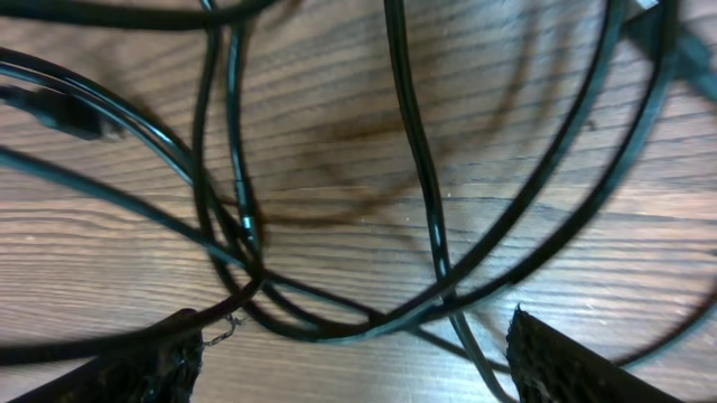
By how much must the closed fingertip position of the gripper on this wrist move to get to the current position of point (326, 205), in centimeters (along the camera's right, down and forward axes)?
(-1.3, -3.2, 6.1)

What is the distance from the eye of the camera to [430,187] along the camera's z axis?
142mm

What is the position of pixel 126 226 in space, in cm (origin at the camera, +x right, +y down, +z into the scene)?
(-12.2, 1.3, 18.8)

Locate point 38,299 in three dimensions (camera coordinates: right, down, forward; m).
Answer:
(-0.206, 0.062, 0.231)

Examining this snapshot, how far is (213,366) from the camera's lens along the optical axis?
0.711 feet

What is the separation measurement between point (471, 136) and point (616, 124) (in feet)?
0.153

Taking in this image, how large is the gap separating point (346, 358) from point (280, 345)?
37 millimetres

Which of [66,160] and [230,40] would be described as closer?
[230,40]

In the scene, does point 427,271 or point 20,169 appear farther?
point 20,169

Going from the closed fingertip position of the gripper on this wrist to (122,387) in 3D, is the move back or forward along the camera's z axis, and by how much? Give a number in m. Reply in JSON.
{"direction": "back", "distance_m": 0.031}

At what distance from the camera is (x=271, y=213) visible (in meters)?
0.164

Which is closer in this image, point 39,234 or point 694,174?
point 694,174

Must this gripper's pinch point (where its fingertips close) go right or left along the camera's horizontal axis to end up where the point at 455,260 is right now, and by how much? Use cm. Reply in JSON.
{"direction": "right", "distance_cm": 4.1}

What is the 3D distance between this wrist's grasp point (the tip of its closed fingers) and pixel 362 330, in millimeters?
87

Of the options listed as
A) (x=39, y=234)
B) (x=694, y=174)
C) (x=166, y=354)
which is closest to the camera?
(x=166, y=354)

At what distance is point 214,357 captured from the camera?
213 millimetres

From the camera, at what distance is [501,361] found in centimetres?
16.7

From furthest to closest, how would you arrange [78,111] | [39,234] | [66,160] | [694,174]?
[39,234]
[66,160]
[78,111]
[694,174]

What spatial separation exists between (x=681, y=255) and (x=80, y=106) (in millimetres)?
246

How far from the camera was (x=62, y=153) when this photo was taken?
0.589ft

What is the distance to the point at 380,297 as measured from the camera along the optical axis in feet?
0.553

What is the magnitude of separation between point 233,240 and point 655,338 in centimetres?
18.4

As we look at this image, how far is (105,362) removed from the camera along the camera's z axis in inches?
2.53

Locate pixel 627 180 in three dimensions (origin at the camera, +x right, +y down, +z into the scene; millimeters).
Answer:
(93, -7, 125)

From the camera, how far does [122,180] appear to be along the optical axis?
0.177 meters

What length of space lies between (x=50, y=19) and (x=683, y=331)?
0.942ft

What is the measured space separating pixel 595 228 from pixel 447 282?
5.9cm
